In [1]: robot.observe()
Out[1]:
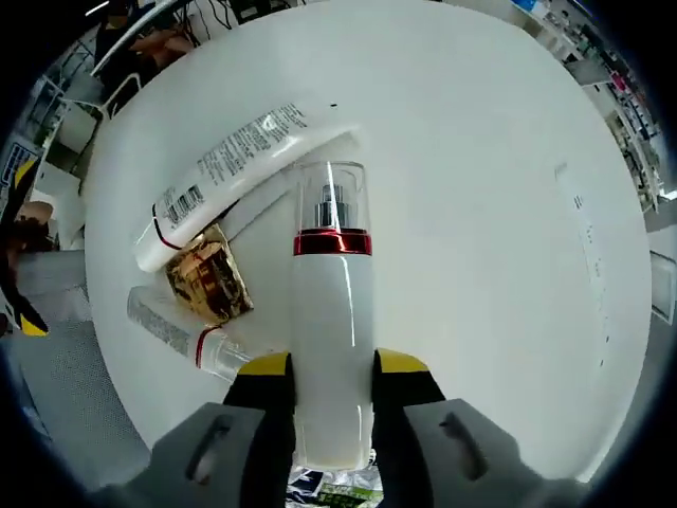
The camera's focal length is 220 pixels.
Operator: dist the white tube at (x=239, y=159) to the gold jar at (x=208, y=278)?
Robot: Roughly 83 mm in a straight line.
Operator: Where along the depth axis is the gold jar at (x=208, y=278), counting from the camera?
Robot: That's 137 mm.
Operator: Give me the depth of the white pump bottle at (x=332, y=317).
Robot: 90 mm.
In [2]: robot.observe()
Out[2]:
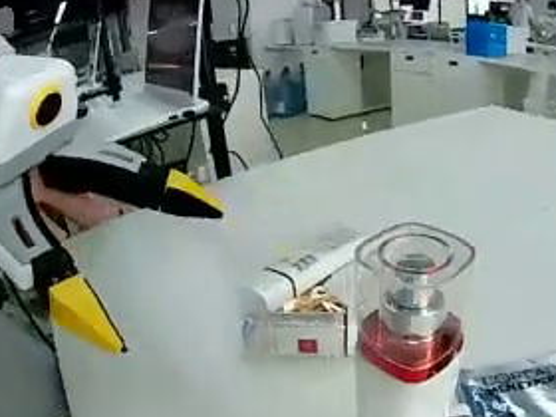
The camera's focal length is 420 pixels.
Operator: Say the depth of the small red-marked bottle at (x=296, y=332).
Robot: It's roughly 309 mm from the lens.
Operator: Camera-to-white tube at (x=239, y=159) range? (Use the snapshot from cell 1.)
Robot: Looks like 121 mm.
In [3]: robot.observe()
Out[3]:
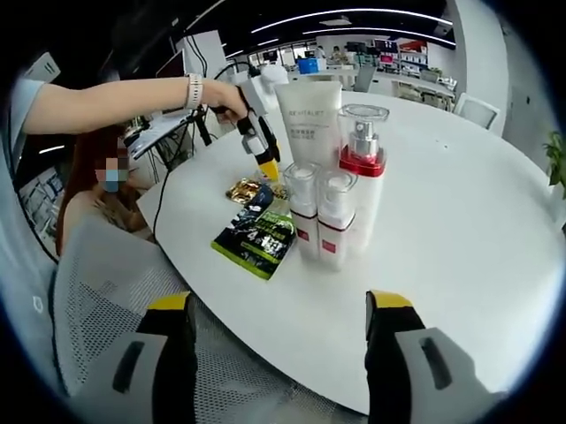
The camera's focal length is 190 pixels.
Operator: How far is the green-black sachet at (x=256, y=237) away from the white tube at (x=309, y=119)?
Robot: roughly 173 mm
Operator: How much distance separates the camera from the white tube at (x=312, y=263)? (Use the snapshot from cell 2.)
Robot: That's 393 mm.
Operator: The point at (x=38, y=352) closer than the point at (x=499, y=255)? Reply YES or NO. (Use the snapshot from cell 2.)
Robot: YES
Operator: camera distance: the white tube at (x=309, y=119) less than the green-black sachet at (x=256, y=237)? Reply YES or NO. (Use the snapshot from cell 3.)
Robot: YES
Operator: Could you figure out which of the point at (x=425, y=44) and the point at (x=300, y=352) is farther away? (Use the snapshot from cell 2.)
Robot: The point at (x=425, y=44).
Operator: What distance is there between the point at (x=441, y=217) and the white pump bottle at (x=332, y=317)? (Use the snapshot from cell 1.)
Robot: roughly 98 mm
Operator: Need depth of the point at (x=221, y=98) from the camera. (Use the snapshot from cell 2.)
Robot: Around 831 mm.
